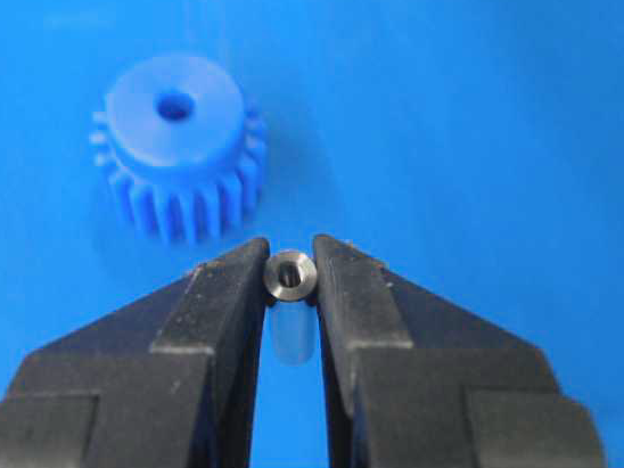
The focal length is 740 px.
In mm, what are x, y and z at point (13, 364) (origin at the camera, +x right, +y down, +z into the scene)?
(-105, 46, 258)

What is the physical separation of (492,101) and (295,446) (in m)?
0.181

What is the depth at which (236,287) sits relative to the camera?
11.4cm

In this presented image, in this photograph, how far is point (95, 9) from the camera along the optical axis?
33.7 centimetres

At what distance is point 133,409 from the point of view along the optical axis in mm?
74

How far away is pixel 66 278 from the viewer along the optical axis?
0.904 ft

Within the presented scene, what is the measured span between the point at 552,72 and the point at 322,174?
128mm

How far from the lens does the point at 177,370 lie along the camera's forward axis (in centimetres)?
8.0

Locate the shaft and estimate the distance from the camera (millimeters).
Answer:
(289, 277), 149 millimeters

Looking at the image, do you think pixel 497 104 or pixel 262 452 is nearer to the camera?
pixel 262 452

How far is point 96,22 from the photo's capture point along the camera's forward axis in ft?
1.094

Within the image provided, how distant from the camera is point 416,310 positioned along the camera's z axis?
101 mm

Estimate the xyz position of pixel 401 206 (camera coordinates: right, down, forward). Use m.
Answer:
(0.037, -0.011, 0.308)

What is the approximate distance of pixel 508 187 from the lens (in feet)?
1.048

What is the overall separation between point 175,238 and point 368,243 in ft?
0.251

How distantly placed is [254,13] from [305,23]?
25 mm

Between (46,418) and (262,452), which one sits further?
(262,452)

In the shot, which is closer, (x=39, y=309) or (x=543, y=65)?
(x=39, y=309)
